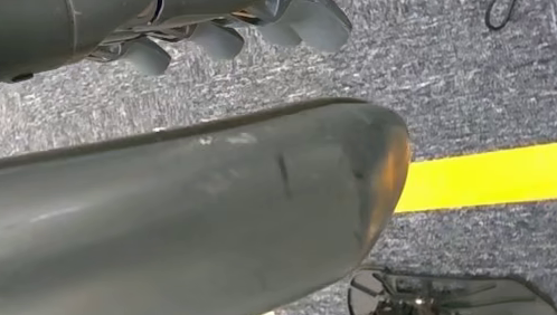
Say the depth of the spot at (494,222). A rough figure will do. 58 cm
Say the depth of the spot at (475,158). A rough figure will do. 58 cm
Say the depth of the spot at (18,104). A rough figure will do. 98 cm
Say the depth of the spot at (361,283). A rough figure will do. 66 cm
